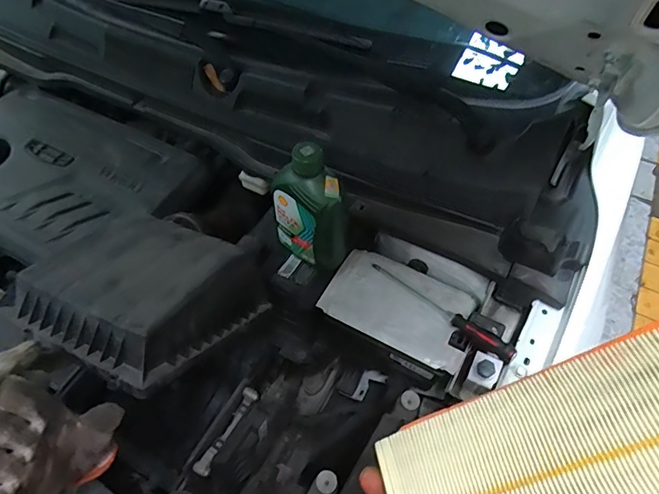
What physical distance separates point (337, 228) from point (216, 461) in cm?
36.2

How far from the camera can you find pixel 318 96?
0.737 meters

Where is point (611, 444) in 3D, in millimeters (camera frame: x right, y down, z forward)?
(159, 112, 257)

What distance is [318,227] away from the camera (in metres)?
0.627

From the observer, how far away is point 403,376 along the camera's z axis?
2.388 feet

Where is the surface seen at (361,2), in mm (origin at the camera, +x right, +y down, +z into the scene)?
(58, -444, 827)

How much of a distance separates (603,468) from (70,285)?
21.43 inches

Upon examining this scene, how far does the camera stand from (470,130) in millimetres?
718

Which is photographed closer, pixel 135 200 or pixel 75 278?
pixel 75 278

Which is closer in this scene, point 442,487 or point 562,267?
point 442,487

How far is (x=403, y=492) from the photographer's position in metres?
0.317

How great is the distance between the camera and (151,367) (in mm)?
494

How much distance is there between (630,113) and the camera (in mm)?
589

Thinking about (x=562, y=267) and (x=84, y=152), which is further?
(x=84, y=152)

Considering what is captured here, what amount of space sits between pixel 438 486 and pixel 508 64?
180.5cm

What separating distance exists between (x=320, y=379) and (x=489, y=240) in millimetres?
456

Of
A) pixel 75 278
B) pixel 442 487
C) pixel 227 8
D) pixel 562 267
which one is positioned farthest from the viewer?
pixel 227 8

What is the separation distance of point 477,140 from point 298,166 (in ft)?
1.006

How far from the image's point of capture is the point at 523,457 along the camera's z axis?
27.8cm

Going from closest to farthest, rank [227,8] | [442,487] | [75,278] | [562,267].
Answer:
[442,487]
[75,278]
[562,267]
[227,8]

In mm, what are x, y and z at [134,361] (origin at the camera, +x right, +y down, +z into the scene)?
(-213, 125, 495)

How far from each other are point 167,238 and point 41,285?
0.160 metres

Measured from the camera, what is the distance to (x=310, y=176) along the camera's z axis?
60.0 centimetres
